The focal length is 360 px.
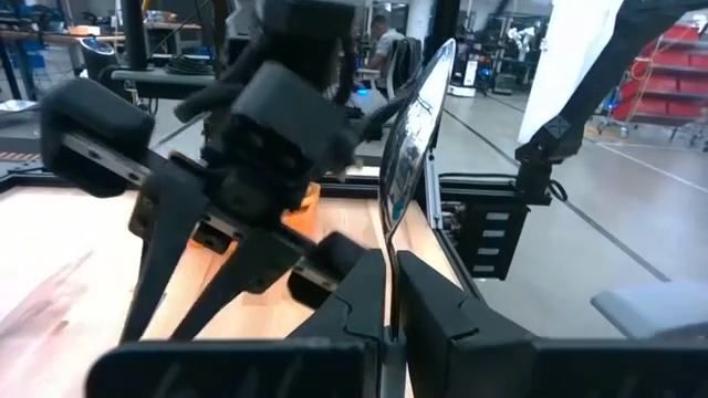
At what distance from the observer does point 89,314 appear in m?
0.37

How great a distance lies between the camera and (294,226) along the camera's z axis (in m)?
0.48

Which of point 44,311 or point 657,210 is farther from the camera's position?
point 657,210

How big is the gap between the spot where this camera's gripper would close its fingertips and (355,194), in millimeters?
585

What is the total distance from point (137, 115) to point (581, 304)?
214.2cm

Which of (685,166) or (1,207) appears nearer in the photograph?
(1,207)

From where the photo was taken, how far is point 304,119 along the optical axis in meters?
0.17

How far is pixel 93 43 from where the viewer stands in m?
1.60

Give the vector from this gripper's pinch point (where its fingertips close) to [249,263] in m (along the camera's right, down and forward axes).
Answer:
(-0.064, 0.012, 0.070)

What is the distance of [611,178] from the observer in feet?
11.73

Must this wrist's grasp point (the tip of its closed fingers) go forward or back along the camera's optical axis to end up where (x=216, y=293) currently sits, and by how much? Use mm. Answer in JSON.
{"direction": "forward", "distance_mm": 59}

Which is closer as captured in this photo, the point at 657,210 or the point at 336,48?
the point at 336,48

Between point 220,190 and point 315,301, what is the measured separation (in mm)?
95

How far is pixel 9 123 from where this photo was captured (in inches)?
134.25

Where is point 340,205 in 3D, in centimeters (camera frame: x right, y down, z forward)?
(-3.1, 0.5, 65.9)

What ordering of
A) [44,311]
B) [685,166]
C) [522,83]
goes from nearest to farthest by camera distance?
[44,311]
[685,166]
[522,83]

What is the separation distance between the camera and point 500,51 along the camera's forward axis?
5145mm

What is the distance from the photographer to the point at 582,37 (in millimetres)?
3311

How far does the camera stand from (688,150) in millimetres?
4787

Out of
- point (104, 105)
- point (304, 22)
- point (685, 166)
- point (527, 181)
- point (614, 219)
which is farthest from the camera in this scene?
point (685, 166)

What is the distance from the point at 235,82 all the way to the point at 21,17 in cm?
498.9

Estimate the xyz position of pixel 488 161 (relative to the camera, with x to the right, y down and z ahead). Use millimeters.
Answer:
(1292, -397, 3525)

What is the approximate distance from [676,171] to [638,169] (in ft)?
1.44

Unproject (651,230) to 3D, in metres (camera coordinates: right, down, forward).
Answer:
(2.176, 0.209, 2.624)

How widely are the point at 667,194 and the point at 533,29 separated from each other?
9.375 feet

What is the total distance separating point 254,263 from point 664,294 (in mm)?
683

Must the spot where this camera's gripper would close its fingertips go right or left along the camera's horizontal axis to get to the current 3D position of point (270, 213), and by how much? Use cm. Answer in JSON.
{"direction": "left", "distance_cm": 5.7}
